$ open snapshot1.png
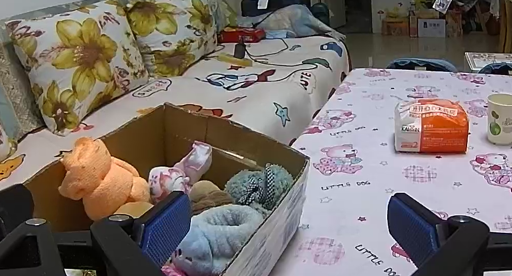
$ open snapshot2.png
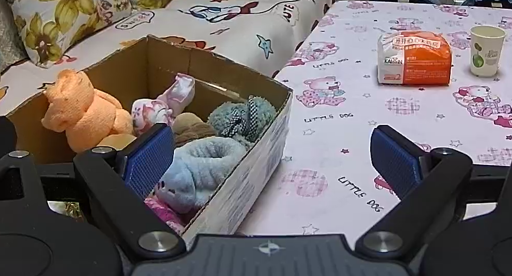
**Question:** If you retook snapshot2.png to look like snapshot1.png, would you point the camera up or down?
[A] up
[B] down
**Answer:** [A]

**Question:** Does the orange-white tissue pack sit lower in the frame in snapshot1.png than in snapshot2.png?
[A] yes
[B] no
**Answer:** [A]

